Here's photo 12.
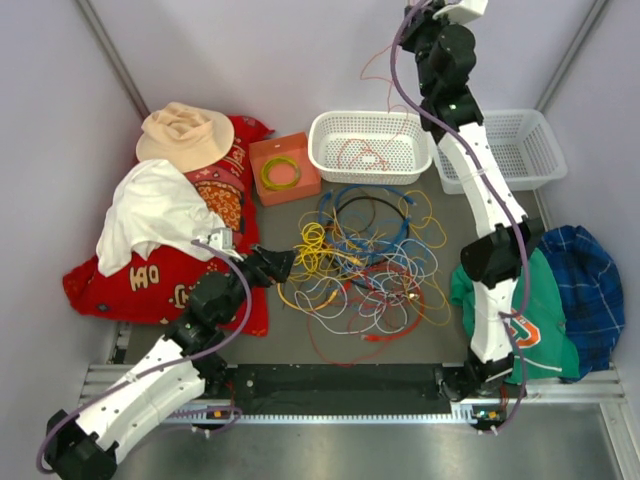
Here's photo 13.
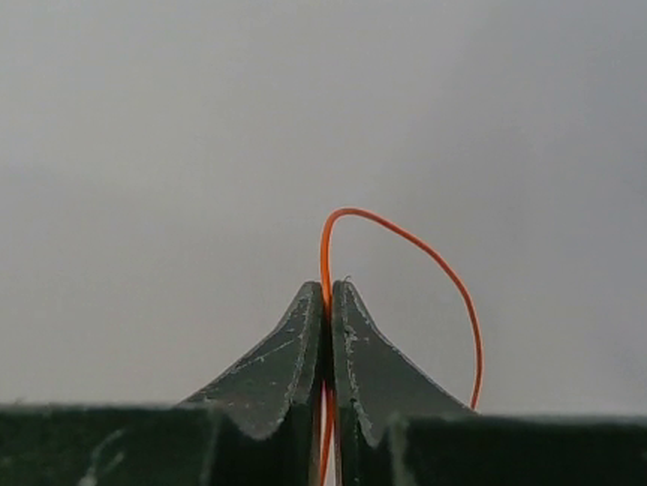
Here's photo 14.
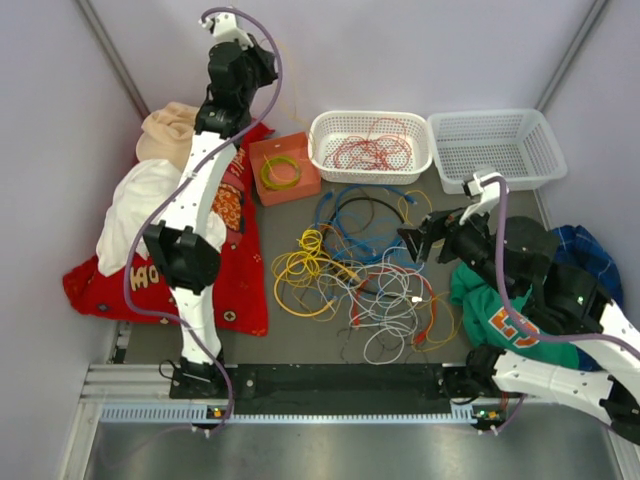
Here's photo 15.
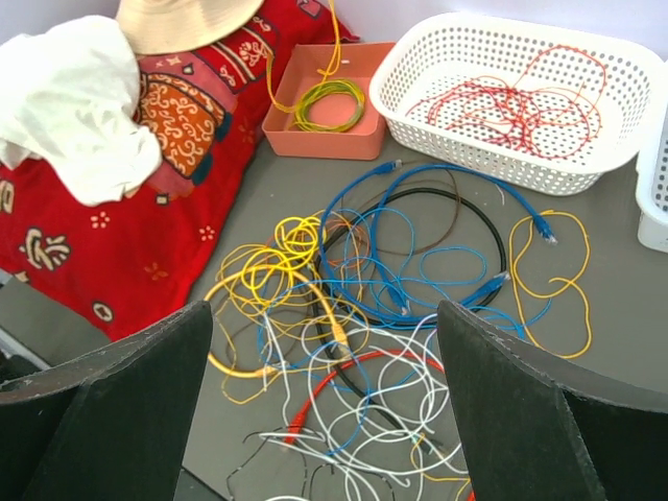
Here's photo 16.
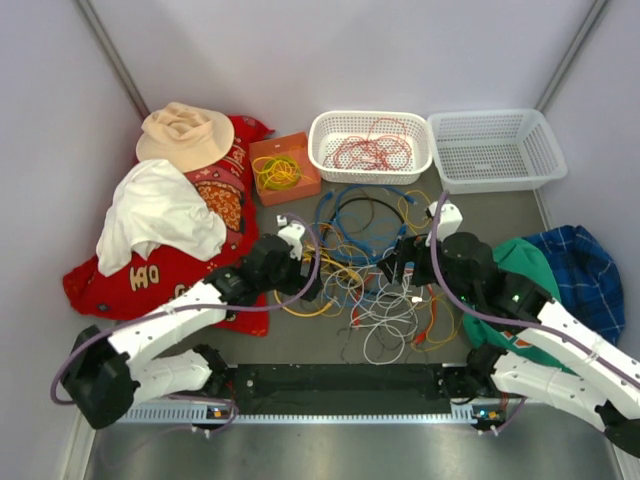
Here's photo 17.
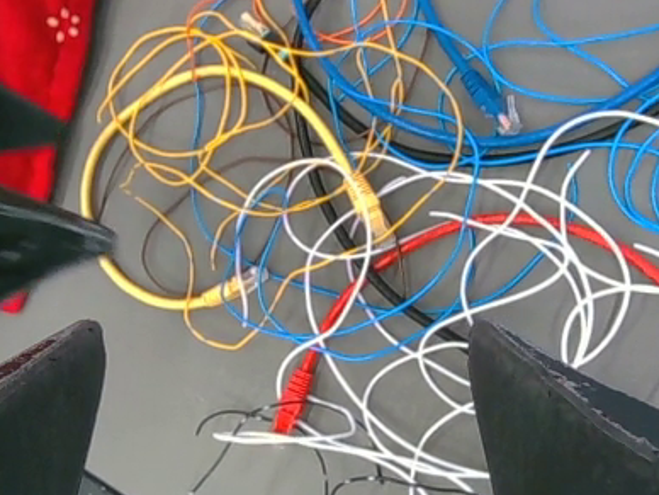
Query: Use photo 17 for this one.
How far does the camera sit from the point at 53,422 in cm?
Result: 11.3cm from the camera.
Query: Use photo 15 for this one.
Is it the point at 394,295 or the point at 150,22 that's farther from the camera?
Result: I'd go with the point at 150,22.
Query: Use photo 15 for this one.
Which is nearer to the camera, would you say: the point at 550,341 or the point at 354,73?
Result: The point at 550,341, I think.
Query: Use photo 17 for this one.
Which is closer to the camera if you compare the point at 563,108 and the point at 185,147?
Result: Closer: the point at 563,108
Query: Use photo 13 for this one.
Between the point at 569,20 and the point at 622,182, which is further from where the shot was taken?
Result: The point at 622,182, it's more distant.
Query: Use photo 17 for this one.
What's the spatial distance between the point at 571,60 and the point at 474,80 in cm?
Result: I get 5.2cm.
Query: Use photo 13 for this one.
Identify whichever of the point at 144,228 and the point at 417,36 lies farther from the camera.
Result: The more distant is the point at 144,228.
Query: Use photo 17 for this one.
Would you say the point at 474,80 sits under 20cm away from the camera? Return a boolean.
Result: False
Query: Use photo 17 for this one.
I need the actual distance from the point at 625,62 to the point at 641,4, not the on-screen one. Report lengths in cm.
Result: They're about 3.3cm apart.
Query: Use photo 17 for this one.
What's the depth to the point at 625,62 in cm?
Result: Roughly 34.9cm from the viewpoint.
